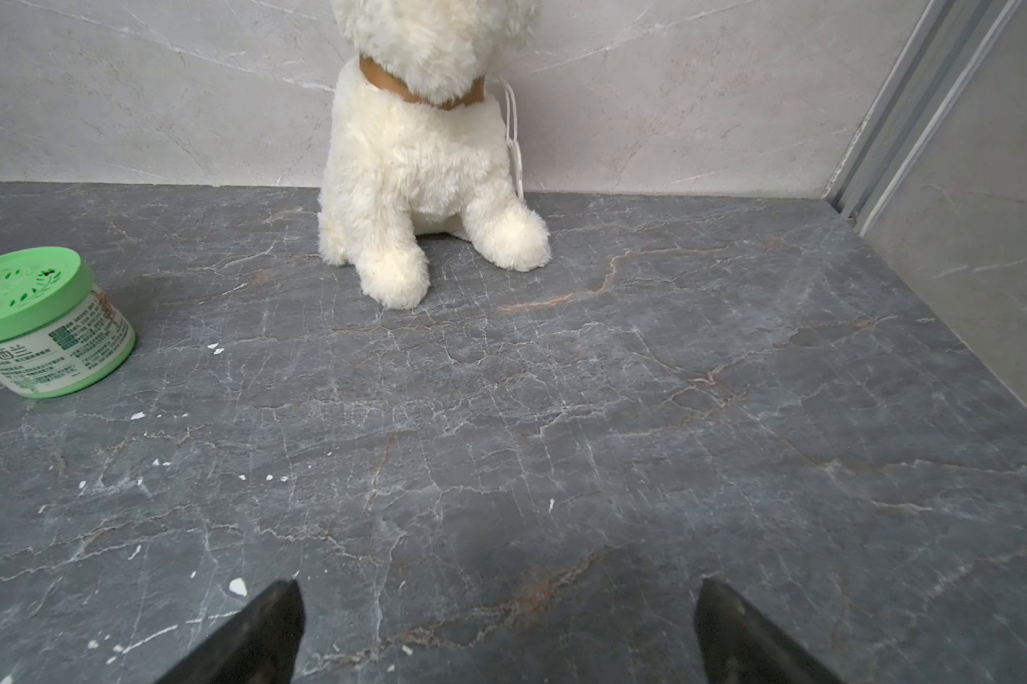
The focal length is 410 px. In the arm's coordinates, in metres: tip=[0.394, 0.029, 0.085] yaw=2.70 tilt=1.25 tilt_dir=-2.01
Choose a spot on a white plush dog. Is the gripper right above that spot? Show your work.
White plush dog: pixel (430, 171)
Going straight down, the gripper lands at: (506, 673)
Gap right in the picture ≈ -0.047 m
Gap up in the picture ≈ 0.217 m
Picture right, in the arm's axes = (cos(yaw), sin(yaw)) = (cos(2.70), sin(2.70)) = (-0.904, 0.427)
Picture up, in the arm's axes = (-sin(yaw), cos(yaw)) = (-0.427, -0.904)
Move = gap right × picture right + gap up × picture up = -0.047 × (-0.904, 0.427) + 0.217 × (-0.427, -0.904) = (-0.050, -0.216) m
Target = tip + move = (0.394, 0.029) + (-0.050, -0.216) = (0.344, -0.187) m
Length of the move = √((-0.050)² + (-0.216)²) = 0.222 m
Lined up (within 0.02 m)? 0.222 ≥ 0.02, so no
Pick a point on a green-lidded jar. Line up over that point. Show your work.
Green-lidded jar: pixel (31, 316)
Going straight down, the gripper lands at: (506, 673)
Gap right in the picture ≈ -0.237 m
Gap up in the picture ≈ 0.126 m
Picture right, in the arm's axes = (cos(yaw), sin(yaw)) = (cos(2.70), sin(2.70)) = (-0.904, 0.427)
Picture up, in the arm's axes = (-sin(yaw), cos(yaw)) = (-0.427, -0.904)
Move = gap right × picture right + gap up × picture up = -0.237 × (-0.904, 0.427) + 0.126 × (-0.427, -0.904) = (0.160, -0.215) m
Target = tip + move = (0.394, 0.029) + (0.160, -0.215) = (0.554, -0.186) m
Length of the move = √(0.160² + (-0.215)²) = 0.268 m
Already lined up (within 0.02 m)? 0.268 ≥ 0.02, so no
